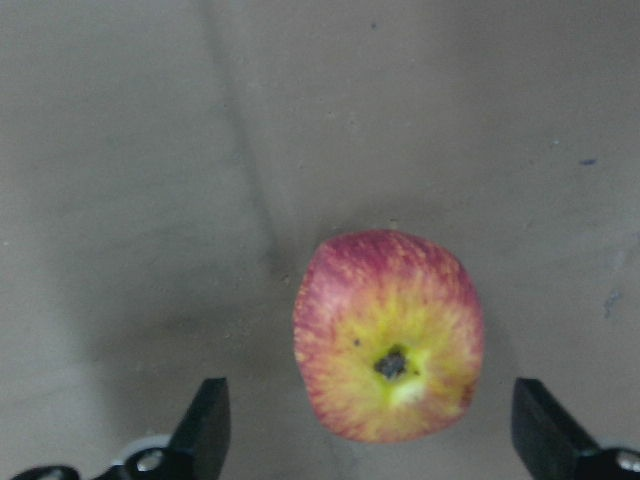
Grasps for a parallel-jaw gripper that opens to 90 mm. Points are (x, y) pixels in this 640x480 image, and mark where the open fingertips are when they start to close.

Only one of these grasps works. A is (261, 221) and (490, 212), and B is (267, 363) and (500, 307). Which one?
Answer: B

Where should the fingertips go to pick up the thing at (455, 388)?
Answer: [[269, 355], [494, 271]]

